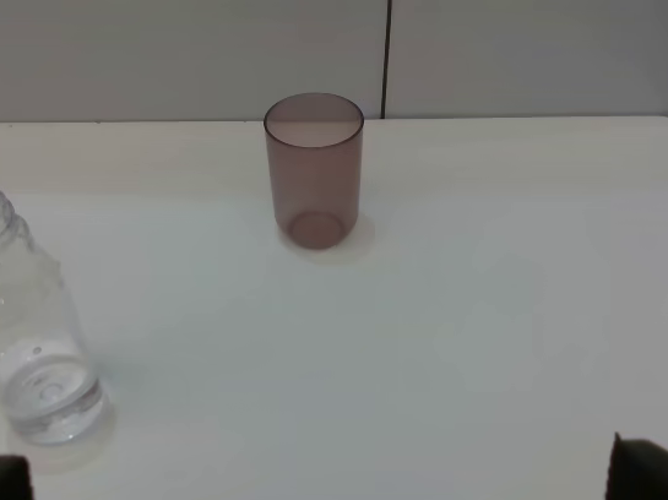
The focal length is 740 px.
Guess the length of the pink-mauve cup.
approximately 11.1 centimetres
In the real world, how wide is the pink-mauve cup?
approximately 6.3 centimetres
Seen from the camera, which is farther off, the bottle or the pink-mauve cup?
the pink-mauve cup
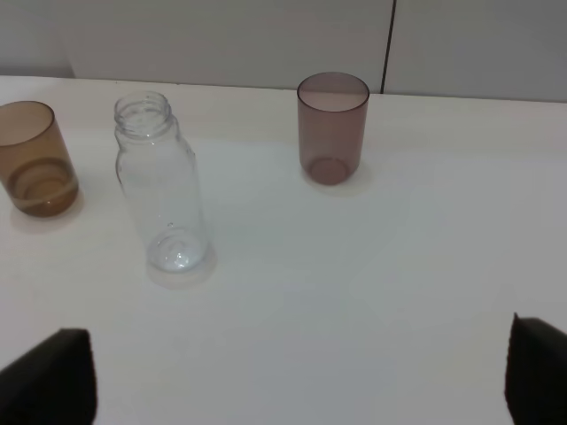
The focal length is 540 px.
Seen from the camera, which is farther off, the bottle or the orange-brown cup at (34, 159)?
the orange-brown cup
